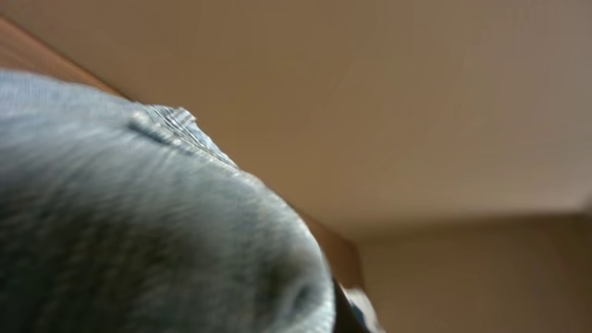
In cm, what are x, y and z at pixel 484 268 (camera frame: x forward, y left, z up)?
(97.4, -61.4, -33.2)

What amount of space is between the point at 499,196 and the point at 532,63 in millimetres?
561

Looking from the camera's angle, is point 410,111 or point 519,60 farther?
point 410,111

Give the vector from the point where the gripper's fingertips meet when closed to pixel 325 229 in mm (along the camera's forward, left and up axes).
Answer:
(850, -91, -163)

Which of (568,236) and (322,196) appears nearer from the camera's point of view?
(322,196)

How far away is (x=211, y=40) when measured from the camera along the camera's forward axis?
0.32 m

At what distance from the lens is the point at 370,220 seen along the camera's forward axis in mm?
918

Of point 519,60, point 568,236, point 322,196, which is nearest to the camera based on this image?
point 519,60

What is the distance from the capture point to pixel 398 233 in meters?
1.09

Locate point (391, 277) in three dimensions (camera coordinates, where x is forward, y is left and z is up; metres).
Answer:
(1.101, -0.350, -0.407)

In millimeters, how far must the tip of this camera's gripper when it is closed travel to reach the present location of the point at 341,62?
313

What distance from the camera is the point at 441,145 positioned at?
1.795 feet

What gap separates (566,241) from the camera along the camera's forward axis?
896 millimetres

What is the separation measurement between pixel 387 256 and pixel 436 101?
0.83m

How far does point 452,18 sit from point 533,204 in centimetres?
84.4

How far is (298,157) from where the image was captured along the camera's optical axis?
0.56 metres

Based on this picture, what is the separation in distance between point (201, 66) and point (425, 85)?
28.9 centimetres

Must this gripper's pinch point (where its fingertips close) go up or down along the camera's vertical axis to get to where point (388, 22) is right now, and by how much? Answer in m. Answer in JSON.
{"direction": "up", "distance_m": 0.185}

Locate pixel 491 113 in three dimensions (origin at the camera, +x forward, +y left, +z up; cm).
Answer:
(46.5, -30.5, 8.4)

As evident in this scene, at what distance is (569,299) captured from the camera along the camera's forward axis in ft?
2.85

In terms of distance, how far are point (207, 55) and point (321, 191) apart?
441 millimetres

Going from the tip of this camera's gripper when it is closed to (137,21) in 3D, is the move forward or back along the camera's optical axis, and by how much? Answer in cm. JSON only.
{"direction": "forward", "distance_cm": 19.8}

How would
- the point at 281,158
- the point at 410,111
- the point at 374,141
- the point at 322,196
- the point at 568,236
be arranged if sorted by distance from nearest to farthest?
the point at 410,111, the point at 374,141, the point at 281,158, the point at 322,196, the point at 568,236

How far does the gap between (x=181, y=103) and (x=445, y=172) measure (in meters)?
0.55

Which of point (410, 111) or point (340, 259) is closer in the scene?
point (410, 111)

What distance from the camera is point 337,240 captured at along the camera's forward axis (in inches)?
40.11

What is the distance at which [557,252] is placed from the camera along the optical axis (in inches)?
35.40
